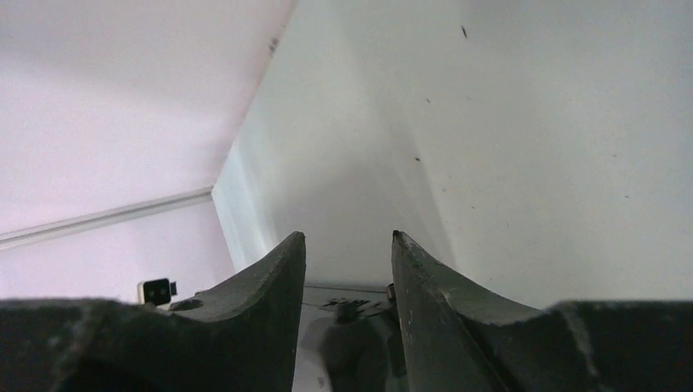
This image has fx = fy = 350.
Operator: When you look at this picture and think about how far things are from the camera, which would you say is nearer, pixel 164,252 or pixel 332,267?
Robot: pixel 332,267
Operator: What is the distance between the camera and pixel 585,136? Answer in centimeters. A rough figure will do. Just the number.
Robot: 15
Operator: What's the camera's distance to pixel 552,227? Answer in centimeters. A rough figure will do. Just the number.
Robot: 17
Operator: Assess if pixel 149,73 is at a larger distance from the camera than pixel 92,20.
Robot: yes
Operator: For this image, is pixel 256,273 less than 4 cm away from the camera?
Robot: no
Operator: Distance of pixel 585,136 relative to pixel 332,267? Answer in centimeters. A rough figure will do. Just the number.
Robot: 30
